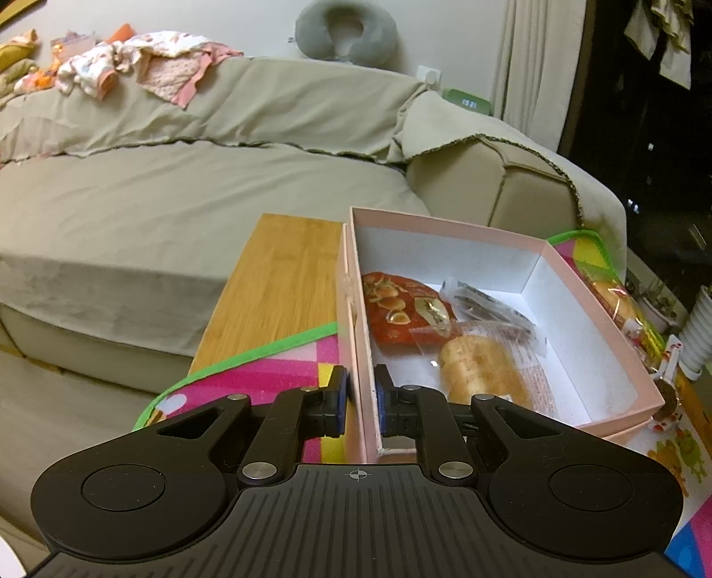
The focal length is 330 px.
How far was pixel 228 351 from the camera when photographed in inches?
8.41

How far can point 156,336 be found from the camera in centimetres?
47.2

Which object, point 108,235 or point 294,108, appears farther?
point 294,108

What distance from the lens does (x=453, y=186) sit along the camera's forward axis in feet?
1.758

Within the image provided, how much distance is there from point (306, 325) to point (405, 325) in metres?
0.074

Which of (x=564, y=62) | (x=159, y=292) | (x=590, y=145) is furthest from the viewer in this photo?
(x=590, y=145)

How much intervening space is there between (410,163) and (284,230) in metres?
0.541

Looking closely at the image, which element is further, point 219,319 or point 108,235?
point 108,235

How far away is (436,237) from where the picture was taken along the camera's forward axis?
26.9 cm

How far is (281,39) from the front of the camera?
809mm

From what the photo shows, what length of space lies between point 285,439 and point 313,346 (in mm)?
153

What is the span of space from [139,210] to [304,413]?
57.0 cm

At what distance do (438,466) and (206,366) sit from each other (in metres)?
0.181

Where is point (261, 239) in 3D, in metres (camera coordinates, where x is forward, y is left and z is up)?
(0.337, 0.101, 0.056)

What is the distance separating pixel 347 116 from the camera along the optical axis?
2.762 feet

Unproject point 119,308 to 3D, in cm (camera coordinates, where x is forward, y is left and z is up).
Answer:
(43.9, 38.9, -2.5)

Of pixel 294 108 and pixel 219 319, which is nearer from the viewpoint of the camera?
pixel 219 319

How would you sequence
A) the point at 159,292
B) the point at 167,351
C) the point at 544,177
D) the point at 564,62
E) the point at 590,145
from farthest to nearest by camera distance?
1. the point at 590,145
2. the point at 564,62
3. the point at 167,351
4. the point at 159,292
5. the point at 544,177

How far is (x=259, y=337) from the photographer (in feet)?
0.751

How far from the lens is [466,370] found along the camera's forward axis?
17.7 cm

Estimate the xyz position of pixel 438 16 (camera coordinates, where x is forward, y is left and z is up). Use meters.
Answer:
(0.827, -0.281, 0.963)

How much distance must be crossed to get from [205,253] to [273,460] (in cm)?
43.5

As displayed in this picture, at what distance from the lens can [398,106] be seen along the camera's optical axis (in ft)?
2.738
